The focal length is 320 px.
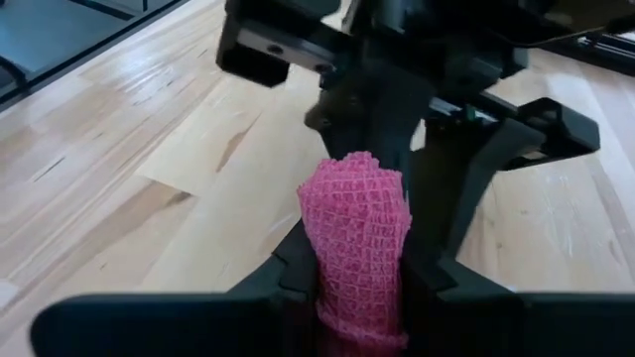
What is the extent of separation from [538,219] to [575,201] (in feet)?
0.151

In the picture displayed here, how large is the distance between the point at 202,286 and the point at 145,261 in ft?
0.103

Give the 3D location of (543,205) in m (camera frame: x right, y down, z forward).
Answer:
(0.162, 0.020, 0.228)

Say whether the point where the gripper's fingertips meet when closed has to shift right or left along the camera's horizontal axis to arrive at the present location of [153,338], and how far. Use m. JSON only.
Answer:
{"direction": "left", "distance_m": 0.028}

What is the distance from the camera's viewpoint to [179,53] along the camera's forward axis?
0.273 m

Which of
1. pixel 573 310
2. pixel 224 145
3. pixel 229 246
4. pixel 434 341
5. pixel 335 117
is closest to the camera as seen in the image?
pixel 573 310

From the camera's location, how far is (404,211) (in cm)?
7.7

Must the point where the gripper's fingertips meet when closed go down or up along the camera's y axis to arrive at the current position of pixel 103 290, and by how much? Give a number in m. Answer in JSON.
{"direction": "down", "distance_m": 0.032}

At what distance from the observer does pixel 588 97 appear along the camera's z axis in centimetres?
34.8

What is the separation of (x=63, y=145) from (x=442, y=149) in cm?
21.5

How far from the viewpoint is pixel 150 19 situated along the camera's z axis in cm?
30.1

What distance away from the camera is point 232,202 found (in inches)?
7.30

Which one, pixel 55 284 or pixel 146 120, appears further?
pixel 146 120

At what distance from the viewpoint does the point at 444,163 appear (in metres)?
0.147

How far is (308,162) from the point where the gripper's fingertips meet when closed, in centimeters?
11.2

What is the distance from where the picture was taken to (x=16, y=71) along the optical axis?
22.1cm

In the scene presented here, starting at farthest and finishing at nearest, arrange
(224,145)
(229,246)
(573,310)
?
(224,145)
(229,246)
(573,310)

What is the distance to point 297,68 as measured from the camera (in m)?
0.286

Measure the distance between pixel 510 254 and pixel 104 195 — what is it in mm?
238

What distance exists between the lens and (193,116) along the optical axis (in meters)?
0.227

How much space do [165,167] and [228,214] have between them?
0.052m

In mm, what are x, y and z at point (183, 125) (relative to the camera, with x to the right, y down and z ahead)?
(-91, -35, 219)

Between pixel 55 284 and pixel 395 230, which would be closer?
pixel 395 230

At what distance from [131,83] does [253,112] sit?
9.3 centimetres

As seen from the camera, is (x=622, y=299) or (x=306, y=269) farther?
(x=306, y=269)

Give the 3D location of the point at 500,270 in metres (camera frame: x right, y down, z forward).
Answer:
(0.108, 0.054, 0.187)

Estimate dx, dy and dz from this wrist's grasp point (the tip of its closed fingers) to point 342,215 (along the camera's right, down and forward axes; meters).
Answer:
(-0.004, -0.010, -0.036)
